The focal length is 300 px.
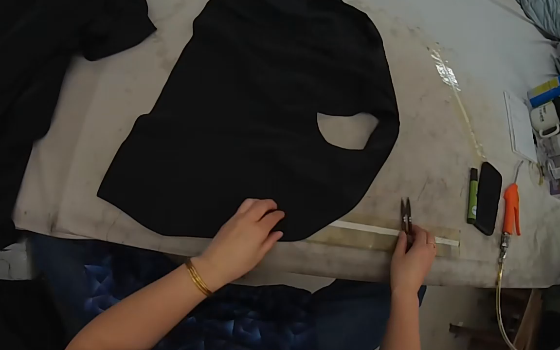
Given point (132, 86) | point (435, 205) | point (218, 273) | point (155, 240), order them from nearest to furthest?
point (218, 273) < point (155, 240) < point (132, 86) < point (435, 205)

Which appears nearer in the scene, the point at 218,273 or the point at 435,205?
the point at 218,273

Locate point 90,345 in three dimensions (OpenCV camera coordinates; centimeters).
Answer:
(-20.5, 17.7, 23.3)

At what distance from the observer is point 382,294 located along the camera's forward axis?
52.3 cm

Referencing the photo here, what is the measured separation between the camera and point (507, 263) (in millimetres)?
553

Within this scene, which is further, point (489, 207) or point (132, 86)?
point (489, 207)

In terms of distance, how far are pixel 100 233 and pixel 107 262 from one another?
0.090 metres

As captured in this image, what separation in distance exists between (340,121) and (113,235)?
0.430m

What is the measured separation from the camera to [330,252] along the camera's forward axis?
0.477 m

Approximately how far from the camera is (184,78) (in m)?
0.481

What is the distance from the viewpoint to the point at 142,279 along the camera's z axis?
46.8 cm

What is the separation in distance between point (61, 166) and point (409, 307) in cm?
60.3

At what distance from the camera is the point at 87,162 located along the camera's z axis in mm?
411

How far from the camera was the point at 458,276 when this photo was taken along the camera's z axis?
0.529 m

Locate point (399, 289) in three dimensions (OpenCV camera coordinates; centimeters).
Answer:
(19.0, 17.5, 41.7)

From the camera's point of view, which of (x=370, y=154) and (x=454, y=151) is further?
(x=454, y=151)

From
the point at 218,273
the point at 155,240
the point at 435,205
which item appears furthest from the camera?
the point at 435,205

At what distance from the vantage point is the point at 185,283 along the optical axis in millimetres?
335

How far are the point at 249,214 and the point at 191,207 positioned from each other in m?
0.106

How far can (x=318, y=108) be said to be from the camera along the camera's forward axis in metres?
0.518

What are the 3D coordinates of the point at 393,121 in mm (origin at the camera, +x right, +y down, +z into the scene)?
(216, -107, 541)

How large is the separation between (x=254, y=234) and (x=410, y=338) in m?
0.286

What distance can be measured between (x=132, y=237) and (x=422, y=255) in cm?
46.4
